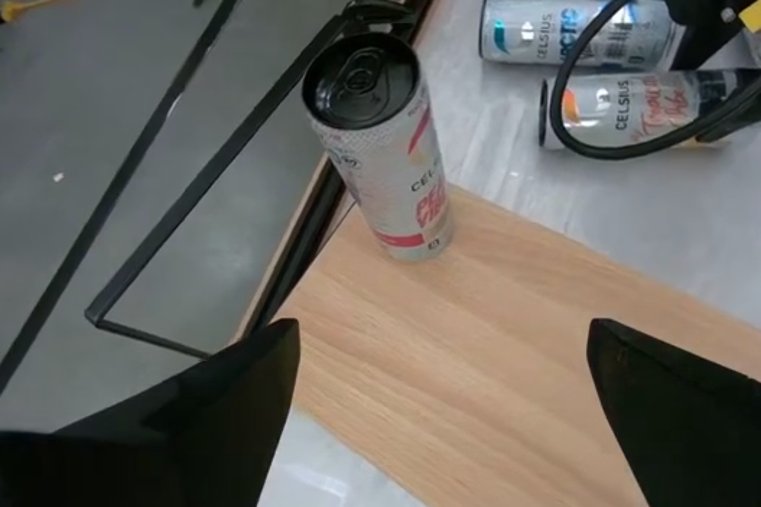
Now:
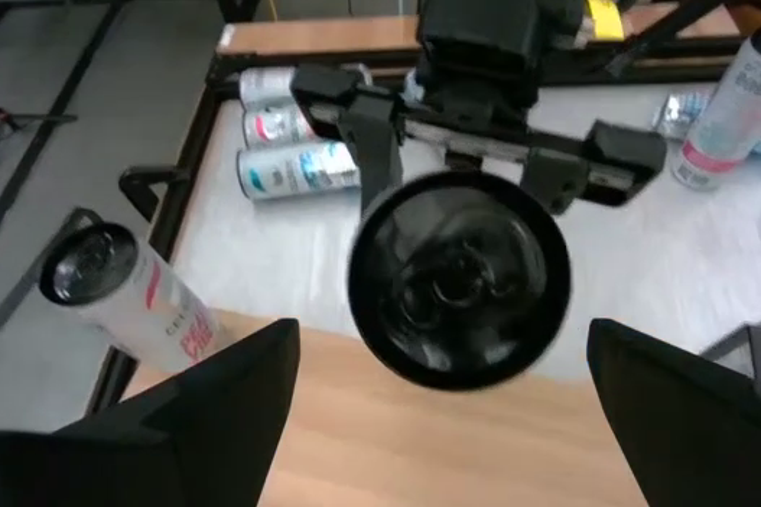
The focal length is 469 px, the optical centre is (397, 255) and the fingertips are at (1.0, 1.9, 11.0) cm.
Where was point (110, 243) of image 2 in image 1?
[383, 61]
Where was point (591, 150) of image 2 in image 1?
out of view
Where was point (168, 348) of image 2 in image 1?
[404, 205]
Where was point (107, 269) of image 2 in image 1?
[380, 91]
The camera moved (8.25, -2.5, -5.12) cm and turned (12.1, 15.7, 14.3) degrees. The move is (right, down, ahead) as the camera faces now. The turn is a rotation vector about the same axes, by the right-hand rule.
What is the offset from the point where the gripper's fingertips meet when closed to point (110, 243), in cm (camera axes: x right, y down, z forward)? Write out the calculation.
Same point in image 1: (383, 61)
Lens distortion: small
Corrected for the turn = (383, 61) rotated by (-12.1, -15.7, -14.3) degrees = (220, 186)
Parallax in x = 220 − 110 = 110 px
Pixels from centre = 220 − 397 = -177 px
Depth = (focal length × move right − pixels from centre × move ahead) ÷ parallax = (469 × 8.25 − (-177) × (-5.12)) ÷ 110 = (3869.25 − 906.24) ÷ 110 = 2963.01 ÷ 110 = 26.9 cm
Right of the camera = (x − centre x) × depth ÷ focal length = (110 − 397) × 26.9 ÷ 469 = -16.5 cm
Down from the camera = (y − centre y) × depth ÷ focal length = (243 − 255) × 26.9 ÷ 469 = -0.7 cm
Offset = (right, down, depth) − fingertips = (-16.5, -0.7, 26.9) − (1.0, 1.9, 11.0) = (-17.5, -2.6, 15.9) cm
Would closing now pinch that exact spot? no
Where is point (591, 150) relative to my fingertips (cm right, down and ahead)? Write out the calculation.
Same point in image 1: out of view, so can't triangulate
Estimated depth ≈ 22.0 cm
Right of the camera = (x − centre x) × depth ÷ focal length = (591 − 397) × 22.0 ÷ 469 = 9.1 cm
Down from the camera = (y − centre y) × depth ÷ focal length = (150 − 255) × 22.0 ÷ 469 = -4.9 cm
Offset = (right, down, depth) − fingertips = (9.1, -4.9, 22.0) − (1.0, 1.9, 11.0) = (8.1, -6.8, 11.0) cm
Would closing now pinch that exact spot? no
